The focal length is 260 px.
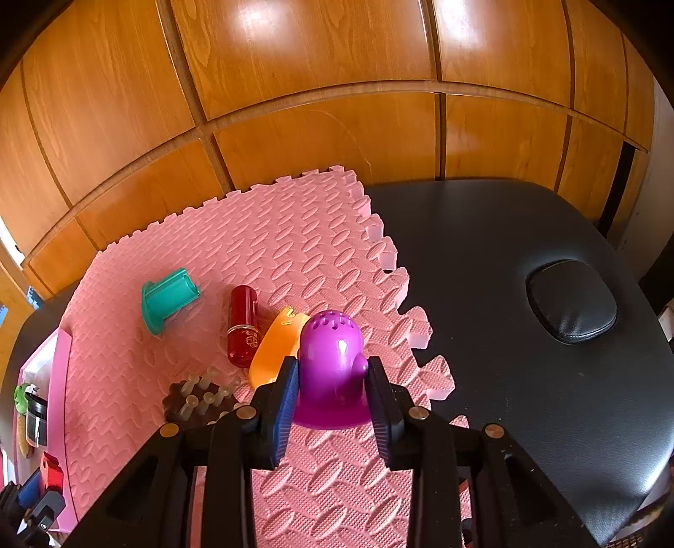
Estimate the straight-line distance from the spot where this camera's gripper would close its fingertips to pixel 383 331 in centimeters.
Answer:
7.6

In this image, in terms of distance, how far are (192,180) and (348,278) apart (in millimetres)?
353

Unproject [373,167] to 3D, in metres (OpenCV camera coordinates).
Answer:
(0.074, -0.223, 0.414)

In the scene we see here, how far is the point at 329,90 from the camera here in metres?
0.306

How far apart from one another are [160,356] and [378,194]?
0.358 metres

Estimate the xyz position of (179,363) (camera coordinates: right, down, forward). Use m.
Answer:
(-0.139, 0.064, 0.202)

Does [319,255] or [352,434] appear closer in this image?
[352,434]

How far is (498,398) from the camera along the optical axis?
0.533ft

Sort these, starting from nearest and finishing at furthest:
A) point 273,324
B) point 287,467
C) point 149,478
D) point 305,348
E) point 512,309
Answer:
point 149,478 < point 305,348 < point 287,467 < point 273,324 < point 512,309

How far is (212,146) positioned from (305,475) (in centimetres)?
45.3

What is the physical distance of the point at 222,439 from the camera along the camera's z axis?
63 millimetres

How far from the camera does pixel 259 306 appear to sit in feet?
0.756

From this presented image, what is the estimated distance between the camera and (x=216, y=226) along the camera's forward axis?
0.341 m

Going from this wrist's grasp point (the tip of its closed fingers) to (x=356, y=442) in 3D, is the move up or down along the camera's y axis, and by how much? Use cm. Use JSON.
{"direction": "down", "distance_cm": 5.7}

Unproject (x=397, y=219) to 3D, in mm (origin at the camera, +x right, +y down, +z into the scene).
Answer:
(85, -95, 316)

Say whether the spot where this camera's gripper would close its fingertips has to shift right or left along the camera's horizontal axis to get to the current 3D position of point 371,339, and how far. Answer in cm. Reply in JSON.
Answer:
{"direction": "right", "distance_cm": 2.9}

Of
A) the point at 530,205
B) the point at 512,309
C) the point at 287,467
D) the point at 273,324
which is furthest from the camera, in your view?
the point at 530,205

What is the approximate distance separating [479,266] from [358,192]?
18.7cm

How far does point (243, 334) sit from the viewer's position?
18.3cm

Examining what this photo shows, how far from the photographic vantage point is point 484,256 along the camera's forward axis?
0.862 feet

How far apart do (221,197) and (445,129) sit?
0.421 meters

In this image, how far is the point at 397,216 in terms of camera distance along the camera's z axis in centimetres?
32.1

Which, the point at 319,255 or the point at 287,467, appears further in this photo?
the point at 319,255

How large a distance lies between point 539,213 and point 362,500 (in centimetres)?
44.5

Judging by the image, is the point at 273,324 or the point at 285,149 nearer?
the point at 273,324

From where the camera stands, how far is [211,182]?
393 mm

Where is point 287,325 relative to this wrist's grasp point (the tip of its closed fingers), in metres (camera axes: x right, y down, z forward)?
(-0.032, -0.015, 0.051)
